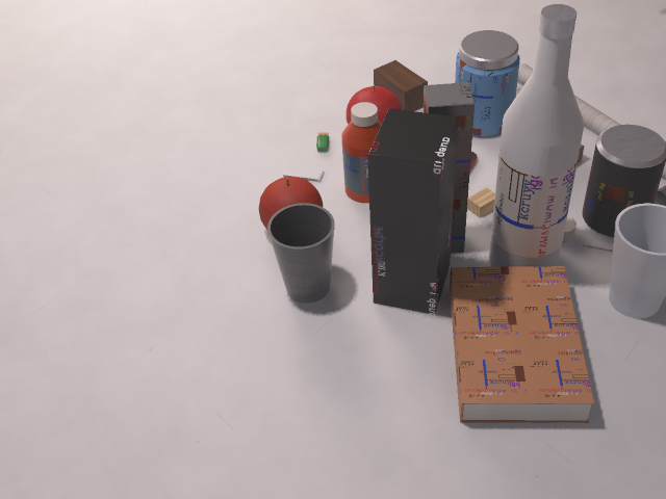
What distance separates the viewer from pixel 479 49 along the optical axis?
3.353ft

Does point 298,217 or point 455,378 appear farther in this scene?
point 298,217

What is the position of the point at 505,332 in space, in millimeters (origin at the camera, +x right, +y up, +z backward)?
(169, -81, -812)

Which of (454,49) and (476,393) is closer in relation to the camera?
(476,393)

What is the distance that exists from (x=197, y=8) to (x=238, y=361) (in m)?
0.753

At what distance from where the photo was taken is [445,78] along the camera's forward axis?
3.903ft

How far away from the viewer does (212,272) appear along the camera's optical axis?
0.938 metres

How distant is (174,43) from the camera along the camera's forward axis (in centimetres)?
130.5

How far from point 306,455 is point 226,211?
35.9cm

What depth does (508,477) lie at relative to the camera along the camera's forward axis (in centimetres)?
73.5

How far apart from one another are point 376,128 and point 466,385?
328mm

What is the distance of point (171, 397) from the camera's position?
0.818 meters

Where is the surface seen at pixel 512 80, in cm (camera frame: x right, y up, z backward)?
(22.3, 21.0, -103.3)

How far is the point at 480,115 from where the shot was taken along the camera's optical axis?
1.058 meters

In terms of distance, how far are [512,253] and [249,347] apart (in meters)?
0.293

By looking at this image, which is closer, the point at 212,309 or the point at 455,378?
the point at 455,378

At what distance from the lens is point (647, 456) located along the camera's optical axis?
74.1 centimetres
